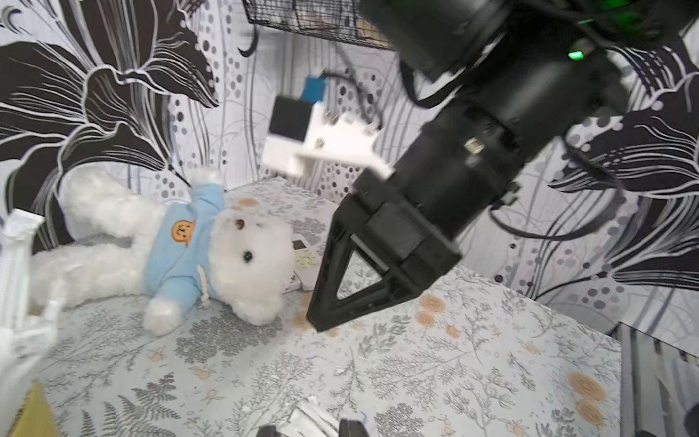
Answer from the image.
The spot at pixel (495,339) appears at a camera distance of 49.2 cm.
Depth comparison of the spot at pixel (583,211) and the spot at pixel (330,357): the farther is the spot at pixel (583,211).
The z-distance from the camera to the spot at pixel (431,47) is 18.3 cm.
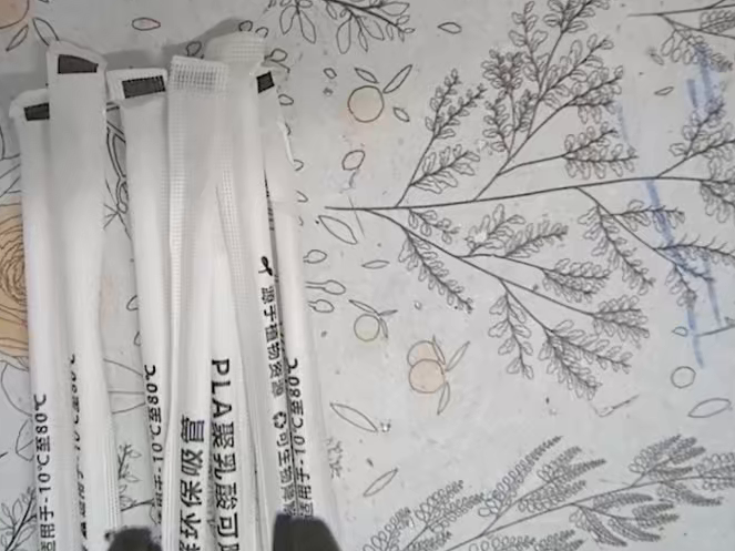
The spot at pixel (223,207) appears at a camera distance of 18.1 cm.
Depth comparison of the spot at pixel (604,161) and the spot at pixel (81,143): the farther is the spot at pixel (604,161).
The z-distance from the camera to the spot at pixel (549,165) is 20.7 cm.
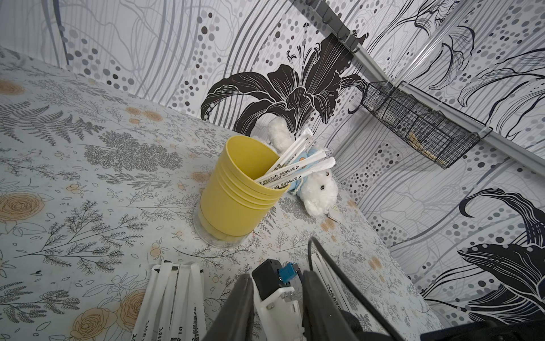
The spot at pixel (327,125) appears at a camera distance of 86.6 cm.
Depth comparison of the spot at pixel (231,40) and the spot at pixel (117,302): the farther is the spot at pixel (231,40).
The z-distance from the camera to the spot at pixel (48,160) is 27.9 cm.
